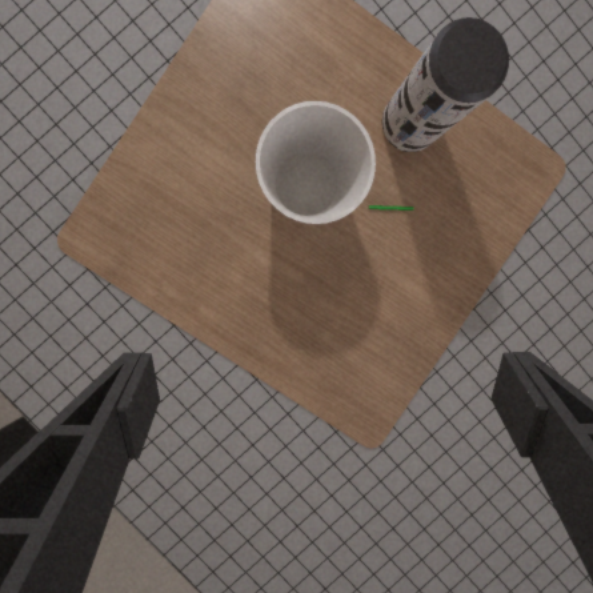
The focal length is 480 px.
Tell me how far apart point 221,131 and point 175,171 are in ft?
0.179

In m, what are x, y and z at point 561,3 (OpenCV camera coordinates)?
(0.244, -0.270, 0.453)

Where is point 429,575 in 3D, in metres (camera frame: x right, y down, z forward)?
(0.131, 0.274, 0.467)

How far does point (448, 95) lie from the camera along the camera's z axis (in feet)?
1.037

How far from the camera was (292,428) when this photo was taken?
0.452 metres

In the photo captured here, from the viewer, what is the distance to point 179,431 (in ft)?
1.460

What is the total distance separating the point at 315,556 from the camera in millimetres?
459

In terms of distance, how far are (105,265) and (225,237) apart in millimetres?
109

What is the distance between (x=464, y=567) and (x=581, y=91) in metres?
0.470

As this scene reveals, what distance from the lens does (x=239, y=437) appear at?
44.9cm

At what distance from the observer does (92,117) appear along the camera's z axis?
429mm

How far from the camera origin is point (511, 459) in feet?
1.535

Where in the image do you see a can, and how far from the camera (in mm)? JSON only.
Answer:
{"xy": [447, 83], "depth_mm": 312}

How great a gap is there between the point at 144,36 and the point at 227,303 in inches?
9.57

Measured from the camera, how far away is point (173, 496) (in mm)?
447

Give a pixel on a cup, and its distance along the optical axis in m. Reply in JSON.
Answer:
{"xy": [315, 161], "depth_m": 0.437}
